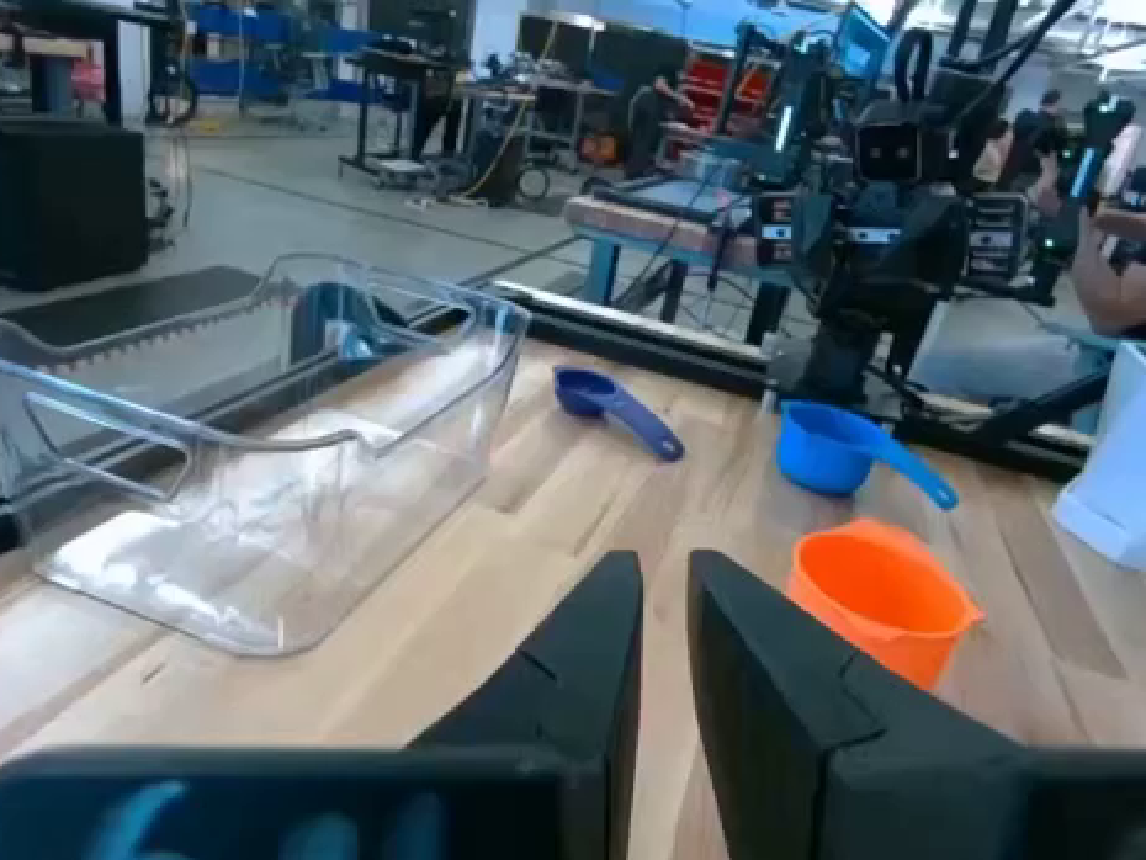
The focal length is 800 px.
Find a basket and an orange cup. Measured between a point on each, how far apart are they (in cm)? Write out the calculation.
Basket: pixel (240, 447), depth ≈ 28.0 cm
Orange cup: pixel (871, 582), depth ≈ 41.3 cm
Offset across the image ≈ 27.6 cm
Depth offset = 41.3 - 28.0 = 13.3 cm
Straight-line distance = √(offset across the image² + depth offset²) = √(27.6² + 13.3²) = 30.6 cm
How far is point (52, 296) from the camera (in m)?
2.739
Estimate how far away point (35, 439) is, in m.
0.311
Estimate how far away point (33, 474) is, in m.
0.322
